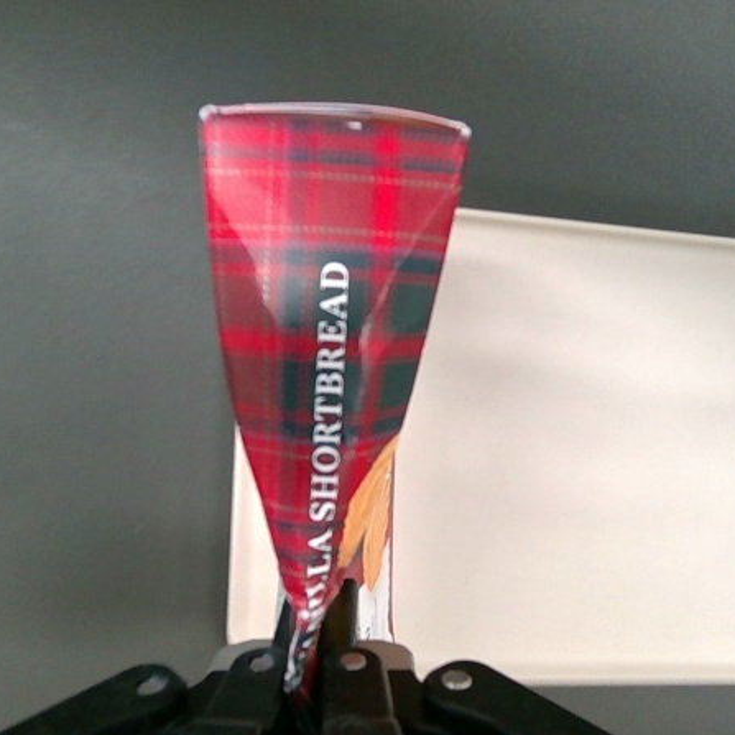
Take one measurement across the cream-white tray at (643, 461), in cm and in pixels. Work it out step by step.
True span ≈ 27.0 cm
Edge pixels: (618, 681), (667, 234)
Span in the image = √((667 - 618)² + (681 - 234)²) = 450 px
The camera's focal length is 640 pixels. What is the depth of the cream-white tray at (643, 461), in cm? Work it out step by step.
Depth = focal length · true span / span in the image = 640 · 27.0 / 450 = 38.4 cm
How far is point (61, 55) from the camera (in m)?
0.28
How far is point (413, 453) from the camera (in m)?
0.34
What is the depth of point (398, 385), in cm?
11.1
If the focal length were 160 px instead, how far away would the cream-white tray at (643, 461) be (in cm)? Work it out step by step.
Depth = focal length · true span / span in the image = 160 · 27.0 / 450 = 9.6 cm
